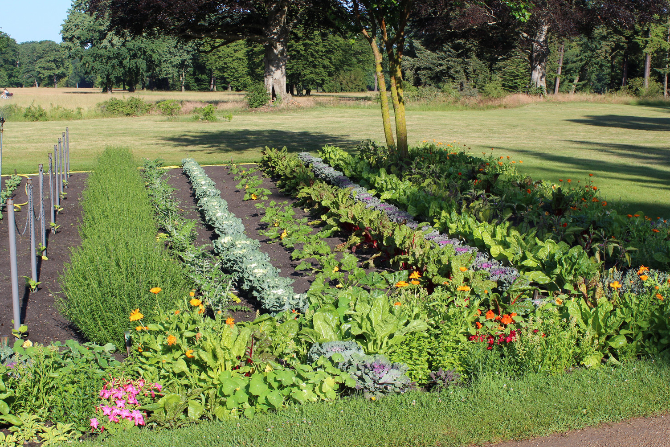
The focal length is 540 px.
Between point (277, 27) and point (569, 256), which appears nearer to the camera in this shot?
point (569, 256)

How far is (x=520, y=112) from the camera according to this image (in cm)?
2889

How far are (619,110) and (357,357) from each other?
31177mm

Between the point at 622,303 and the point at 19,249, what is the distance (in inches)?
226

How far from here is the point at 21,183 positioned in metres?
9.37

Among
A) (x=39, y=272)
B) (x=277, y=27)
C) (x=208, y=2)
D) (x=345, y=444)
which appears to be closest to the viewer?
(x=345, y=444)

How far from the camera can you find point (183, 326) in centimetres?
313

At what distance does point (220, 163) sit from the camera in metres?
12.0

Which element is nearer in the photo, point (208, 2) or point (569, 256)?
point (569, 256)

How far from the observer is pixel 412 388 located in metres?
2.91

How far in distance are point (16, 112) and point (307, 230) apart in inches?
961

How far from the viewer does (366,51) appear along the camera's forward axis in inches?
2834

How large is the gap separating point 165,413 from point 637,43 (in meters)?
50.4

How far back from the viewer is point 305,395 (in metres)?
2.77

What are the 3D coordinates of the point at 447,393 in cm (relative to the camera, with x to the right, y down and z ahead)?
(59, 89, 281)

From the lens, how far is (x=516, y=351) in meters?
2.96

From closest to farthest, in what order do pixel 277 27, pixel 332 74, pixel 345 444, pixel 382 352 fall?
pixel 345 444 → pixel 382 352 → pixel 277 27 → pixel 332 74

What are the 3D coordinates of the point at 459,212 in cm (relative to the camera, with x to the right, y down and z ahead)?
(140, -13, 606)

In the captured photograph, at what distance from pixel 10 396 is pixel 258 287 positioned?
1.86 m

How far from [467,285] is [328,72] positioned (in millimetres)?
60177

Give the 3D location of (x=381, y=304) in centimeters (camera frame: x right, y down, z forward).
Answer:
(28, 49, 323)

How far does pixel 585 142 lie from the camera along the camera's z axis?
15.6 metres

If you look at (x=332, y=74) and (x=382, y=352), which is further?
(x=332, y=74)
